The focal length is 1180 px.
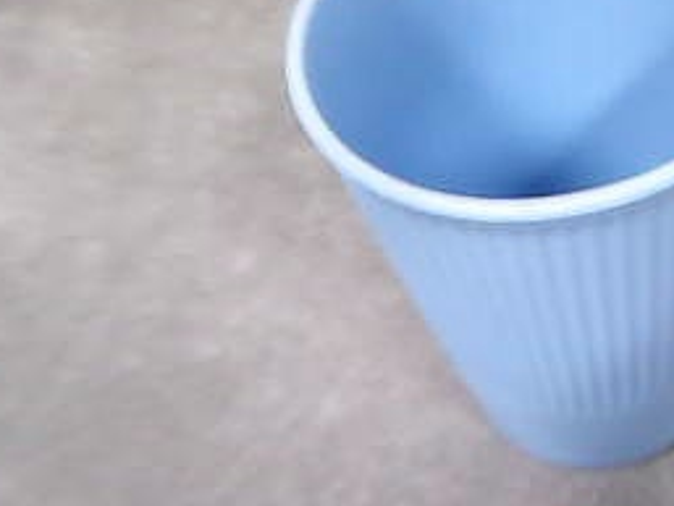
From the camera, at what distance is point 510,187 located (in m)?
0.258

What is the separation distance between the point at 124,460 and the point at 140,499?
12 millimetres

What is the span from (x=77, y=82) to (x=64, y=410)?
0.385 ft

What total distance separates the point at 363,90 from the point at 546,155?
6.1 centimetres

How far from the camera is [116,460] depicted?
285 mm

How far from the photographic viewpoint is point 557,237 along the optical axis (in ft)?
0.550

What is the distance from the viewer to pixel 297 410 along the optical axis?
280mm

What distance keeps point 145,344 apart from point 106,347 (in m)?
0.011

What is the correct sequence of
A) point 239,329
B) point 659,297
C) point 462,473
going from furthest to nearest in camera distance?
point 239,329
point 462,473
point 659,297

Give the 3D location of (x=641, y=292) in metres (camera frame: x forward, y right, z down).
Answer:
(0.183, 0.048, 0.006)

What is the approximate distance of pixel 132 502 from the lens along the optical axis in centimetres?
27.6

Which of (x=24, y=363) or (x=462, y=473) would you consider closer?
(x=462, y=473)

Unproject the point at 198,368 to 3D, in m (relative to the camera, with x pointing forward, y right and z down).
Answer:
(0.295, -0.035, 0.029)

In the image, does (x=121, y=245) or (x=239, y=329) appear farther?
(x=121, y=245)

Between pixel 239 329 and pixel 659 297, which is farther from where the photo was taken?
pixel 239 329

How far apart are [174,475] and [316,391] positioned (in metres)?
0.039

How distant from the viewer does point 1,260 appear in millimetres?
334

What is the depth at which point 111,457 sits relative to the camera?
0.937 ft

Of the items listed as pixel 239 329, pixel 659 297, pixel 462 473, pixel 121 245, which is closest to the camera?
pixel 659 297

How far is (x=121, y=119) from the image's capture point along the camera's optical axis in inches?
14.03

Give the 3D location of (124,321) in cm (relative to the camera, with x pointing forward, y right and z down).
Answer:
(31.0, -5.5, 1.8)

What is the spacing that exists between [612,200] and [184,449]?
0.152 m

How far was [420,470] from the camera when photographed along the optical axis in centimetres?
26.2
